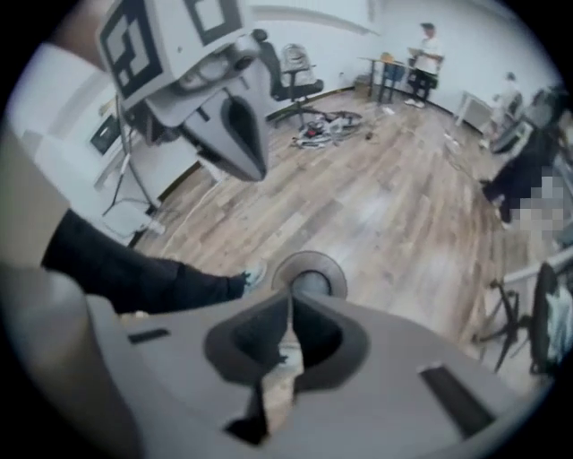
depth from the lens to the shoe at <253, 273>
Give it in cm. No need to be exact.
64 cm.
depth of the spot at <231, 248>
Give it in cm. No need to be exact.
79 cm.
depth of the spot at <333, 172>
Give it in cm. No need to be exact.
94 cm.
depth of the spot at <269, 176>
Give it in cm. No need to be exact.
104 cm.
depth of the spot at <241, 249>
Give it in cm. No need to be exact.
77 cm.
